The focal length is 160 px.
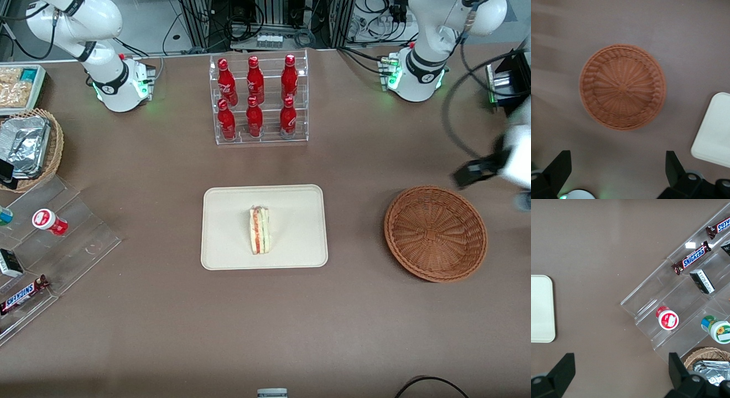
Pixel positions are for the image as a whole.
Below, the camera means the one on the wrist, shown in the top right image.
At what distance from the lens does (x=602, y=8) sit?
21.45 inches

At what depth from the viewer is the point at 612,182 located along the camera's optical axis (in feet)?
2.243

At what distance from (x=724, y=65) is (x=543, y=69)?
0.653m

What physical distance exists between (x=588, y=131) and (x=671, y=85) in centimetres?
36.8

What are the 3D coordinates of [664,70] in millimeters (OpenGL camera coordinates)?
(120, 99, -565)

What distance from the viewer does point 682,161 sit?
629 millimetres

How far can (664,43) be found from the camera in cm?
54.6

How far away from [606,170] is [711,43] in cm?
62.9

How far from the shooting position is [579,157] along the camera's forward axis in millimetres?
676

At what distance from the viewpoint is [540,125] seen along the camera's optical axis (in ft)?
2.176

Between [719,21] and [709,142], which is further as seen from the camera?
[709,142]

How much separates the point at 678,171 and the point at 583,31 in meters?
0.576

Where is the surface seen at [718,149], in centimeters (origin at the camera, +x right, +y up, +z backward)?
(33.5, -19.1, -60.0)

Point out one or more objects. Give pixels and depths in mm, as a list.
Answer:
- tray (721, 129): 583 mm
- reddish-brown basket (622, 87): 579 mm

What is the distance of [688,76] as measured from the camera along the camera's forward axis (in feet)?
1.839

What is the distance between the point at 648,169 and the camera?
2.140ft

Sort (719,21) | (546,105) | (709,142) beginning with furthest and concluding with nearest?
(546,105)
(709,142)
(719,21)

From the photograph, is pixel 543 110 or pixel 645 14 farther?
pixel 543 110
